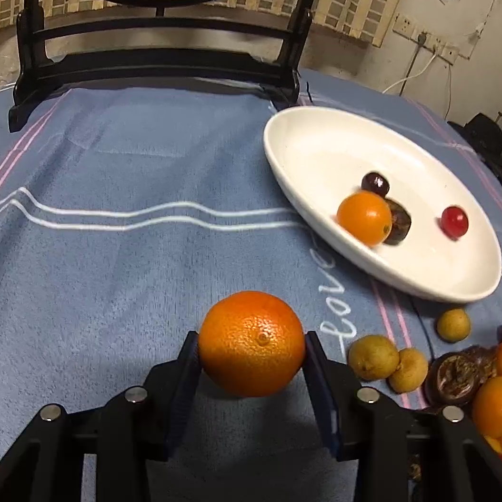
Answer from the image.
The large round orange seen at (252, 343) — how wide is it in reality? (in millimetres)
about 40 millimetres

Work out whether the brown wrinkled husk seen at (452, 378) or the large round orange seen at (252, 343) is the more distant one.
the brown wrinkled husk

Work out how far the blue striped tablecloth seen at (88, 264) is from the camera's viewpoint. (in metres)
about 0.153 metres

